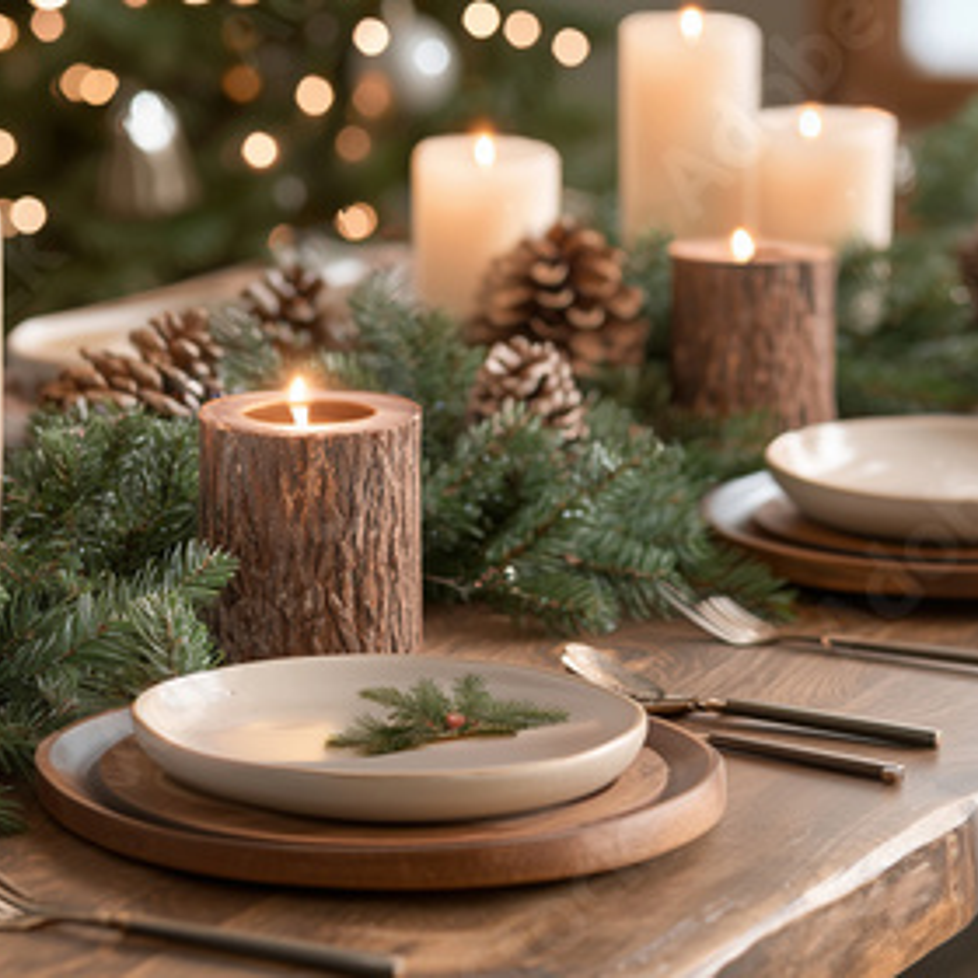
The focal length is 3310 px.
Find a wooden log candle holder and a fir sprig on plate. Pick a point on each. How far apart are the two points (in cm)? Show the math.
Wooden log candle holder: pixel (316, 522), depth ≈ 149.3 cm
Fir sprig on plate: pixel (438, 717), depth ≈ 137.5 cm
Difference in the image plane ≈ 9.5 cm
Depth difference = 149.3 − 137.5 = 11.8 cm
Distance = √(difference in the image plane² + depth difference²) = √(9.5² + 11.8²) = 15.1 cm
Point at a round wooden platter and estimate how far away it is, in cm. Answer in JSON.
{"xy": [371, 850], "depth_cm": 128.1}
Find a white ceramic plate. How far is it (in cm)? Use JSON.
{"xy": [385, 787], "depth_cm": 128.8}
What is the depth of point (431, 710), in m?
1.38
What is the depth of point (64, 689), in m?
1.44
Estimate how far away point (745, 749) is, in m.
1.46
